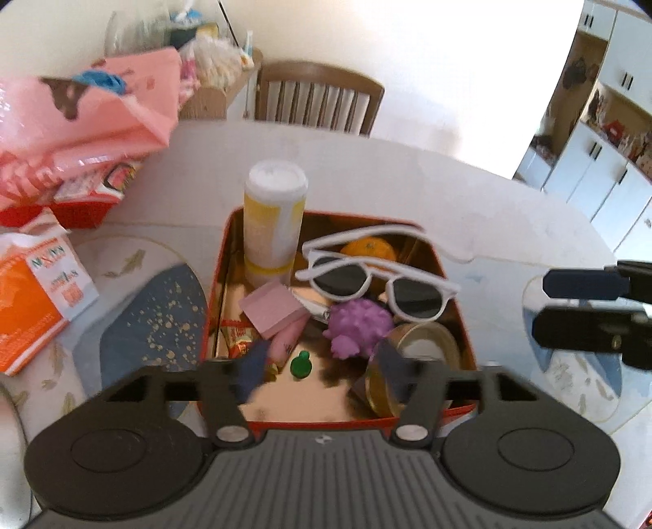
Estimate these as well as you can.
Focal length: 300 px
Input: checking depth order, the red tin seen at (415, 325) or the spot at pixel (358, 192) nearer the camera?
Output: the red tin seen at (415, 325)
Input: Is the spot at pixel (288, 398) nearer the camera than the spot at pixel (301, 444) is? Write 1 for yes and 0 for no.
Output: 0
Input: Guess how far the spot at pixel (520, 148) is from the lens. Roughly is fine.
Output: 47 inches
